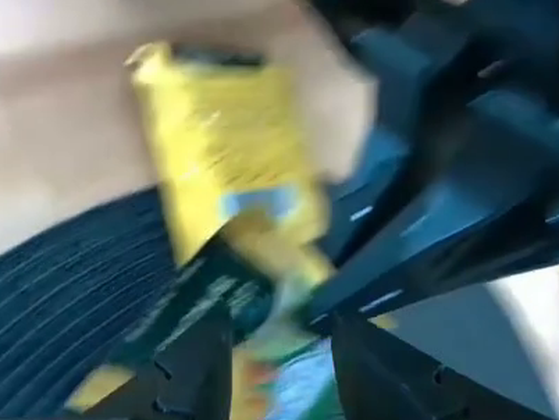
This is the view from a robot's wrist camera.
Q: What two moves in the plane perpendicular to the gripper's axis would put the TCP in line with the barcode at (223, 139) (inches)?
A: 0.7 in to the left, then 1.5 in up
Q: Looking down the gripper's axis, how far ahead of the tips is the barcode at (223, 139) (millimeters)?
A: ~63 mm
